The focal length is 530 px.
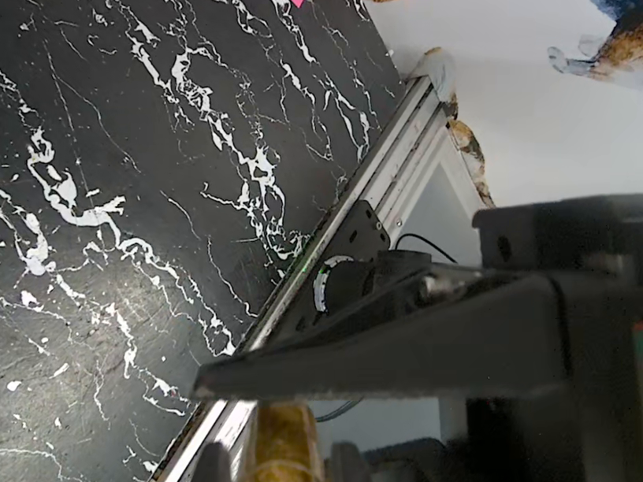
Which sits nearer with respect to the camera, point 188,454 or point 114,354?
point 114,354

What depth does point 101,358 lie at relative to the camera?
396 mm

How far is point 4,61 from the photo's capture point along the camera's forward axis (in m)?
0.335

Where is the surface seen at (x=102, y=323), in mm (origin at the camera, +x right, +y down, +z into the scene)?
(-165, 56, 394)

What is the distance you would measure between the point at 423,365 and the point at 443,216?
61.1 centimetres

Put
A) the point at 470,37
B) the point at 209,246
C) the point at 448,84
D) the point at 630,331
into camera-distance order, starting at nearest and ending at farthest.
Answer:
the point at 630,331 → the point at 209,246 → the point at 470,37 → the point at 448,84

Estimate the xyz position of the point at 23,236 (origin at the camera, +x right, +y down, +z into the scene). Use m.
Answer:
(-0.205, -0.004, 0.351)

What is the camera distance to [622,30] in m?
0.526

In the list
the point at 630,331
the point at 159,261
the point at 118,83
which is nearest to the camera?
the point at 630,331

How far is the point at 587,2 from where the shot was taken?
522 millimetres

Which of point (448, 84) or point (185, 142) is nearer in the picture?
point (185, 142)

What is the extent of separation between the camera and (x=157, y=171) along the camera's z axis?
42.0 cm

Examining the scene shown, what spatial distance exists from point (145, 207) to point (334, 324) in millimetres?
310

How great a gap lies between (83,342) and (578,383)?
1.173ft

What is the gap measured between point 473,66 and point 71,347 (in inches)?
20.57

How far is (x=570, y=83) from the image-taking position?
1.944 ft

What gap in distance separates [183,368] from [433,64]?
0.457 meters

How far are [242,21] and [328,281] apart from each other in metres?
0.249

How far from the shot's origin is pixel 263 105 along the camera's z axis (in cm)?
49.3

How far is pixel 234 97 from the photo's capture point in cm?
47.0

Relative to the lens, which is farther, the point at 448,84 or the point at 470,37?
the point at 448,84

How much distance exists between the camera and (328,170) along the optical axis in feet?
1.833

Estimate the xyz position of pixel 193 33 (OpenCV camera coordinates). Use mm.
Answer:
(-112, -169, 435)
